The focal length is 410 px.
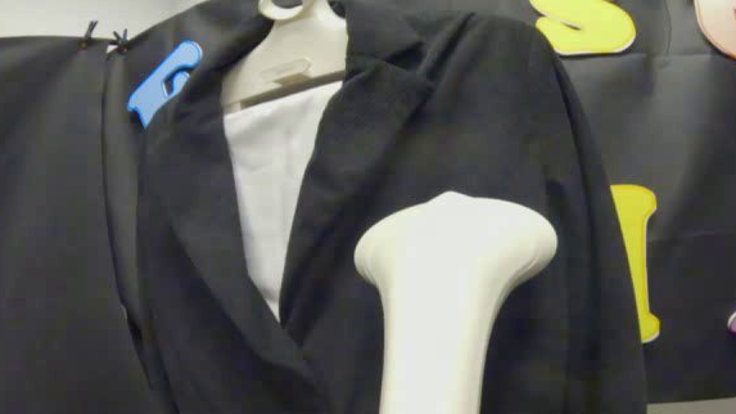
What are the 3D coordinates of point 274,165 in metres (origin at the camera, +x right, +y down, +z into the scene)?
(-0.071, -0.038, 0.309)

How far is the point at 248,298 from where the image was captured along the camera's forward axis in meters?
0.296

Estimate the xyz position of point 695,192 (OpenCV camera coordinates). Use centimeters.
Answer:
(55.9, -6.7, 55.9)

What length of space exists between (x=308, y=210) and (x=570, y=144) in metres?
0.191

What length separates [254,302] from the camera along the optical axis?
11.66 inches

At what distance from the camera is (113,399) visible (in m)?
0.765

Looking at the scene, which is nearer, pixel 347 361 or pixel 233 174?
pixel 347 361

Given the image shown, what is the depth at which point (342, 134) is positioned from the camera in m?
0.277

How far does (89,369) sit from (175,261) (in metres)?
0.741

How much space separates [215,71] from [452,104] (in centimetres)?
22.6

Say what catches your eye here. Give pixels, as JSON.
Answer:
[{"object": "white hanger", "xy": [294, 44]}]

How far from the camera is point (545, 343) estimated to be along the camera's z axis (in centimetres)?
24.2

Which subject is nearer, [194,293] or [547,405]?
[547,405]

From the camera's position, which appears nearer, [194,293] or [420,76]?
[420,76]

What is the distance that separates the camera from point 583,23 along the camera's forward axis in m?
0.635

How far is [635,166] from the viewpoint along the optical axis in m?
0.601

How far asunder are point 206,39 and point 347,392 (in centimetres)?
99.8

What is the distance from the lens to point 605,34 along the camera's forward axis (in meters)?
0.621
